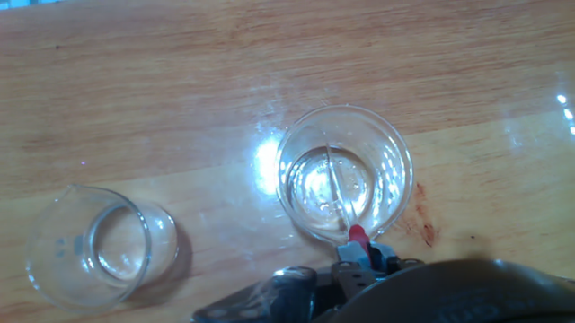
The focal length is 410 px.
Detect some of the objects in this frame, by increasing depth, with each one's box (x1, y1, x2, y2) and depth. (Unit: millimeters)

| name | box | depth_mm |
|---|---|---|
| clear glass beaker | [26, 185, 178, 314] | 310 |
| clear glass beaker | [277, 105, 412, 245] | 325 |

